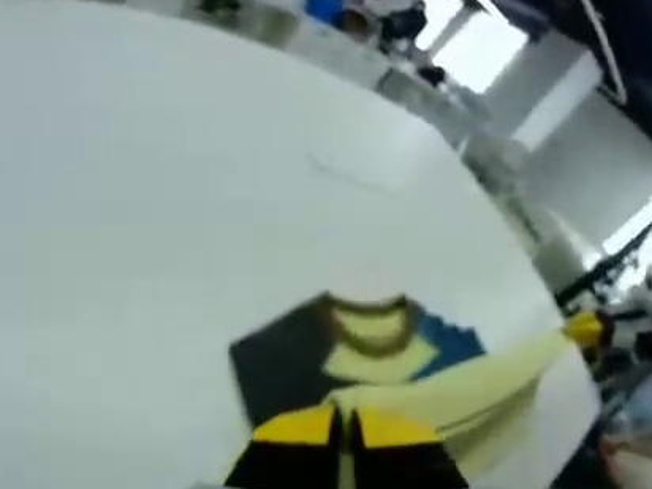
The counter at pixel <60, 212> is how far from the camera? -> 24.0 cm
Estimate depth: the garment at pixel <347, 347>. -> 31.7 cm
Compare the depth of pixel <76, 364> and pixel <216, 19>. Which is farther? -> Pixel <216, 19>
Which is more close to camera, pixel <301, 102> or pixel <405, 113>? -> Pixel <301, 102>
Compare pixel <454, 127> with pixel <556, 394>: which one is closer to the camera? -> Pixel <556, 394>
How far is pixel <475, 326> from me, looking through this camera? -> 48.4 cm
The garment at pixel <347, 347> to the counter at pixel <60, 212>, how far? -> 30.9 cm
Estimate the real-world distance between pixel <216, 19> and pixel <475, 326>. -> 436.2 cm
